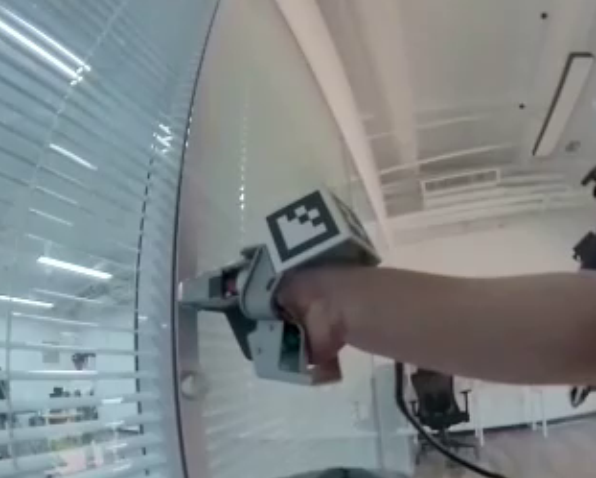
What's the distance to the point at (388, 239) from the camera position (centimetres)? Around 287.6 centimetres.
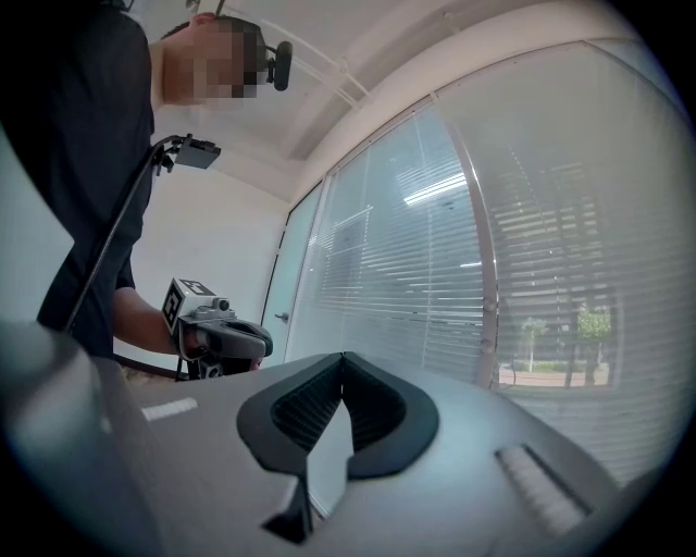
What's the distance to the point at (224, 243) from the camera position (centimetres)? Around 153.9 centimetres.
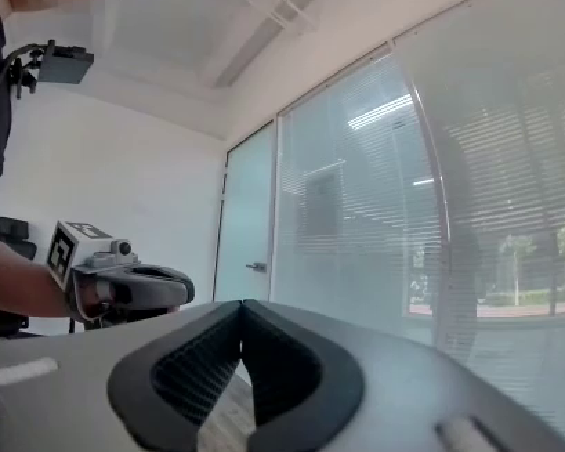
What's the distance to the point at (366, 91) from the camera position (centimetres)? Around 105.1 centimetres.
